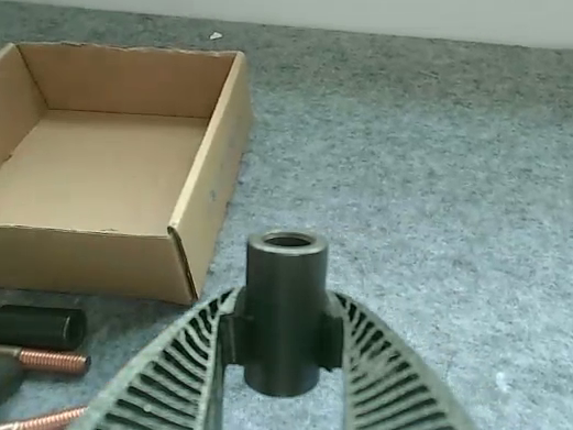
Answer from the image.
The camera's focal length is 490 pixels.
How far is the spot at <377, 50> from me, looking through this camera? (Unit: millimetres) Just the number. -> 410
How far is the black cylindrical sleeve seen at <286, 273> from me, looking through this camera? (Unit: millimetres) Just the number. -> 109
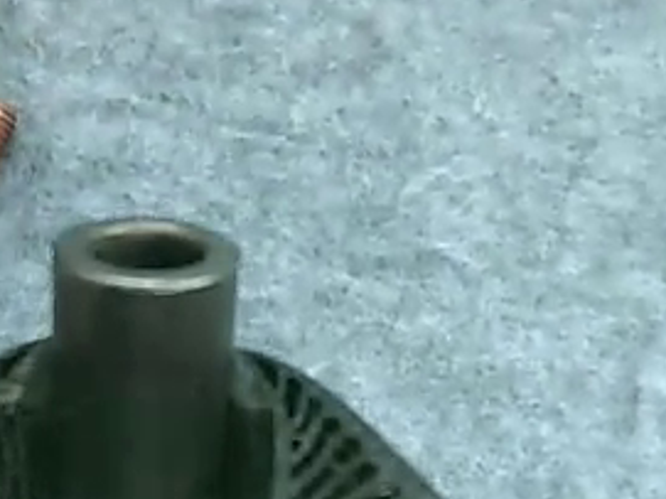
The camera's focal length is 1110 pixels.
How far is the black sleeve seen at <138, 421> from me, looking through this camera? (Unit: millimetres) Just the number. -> 108
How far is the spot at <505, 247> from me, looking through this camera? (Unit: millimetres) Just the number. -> 203
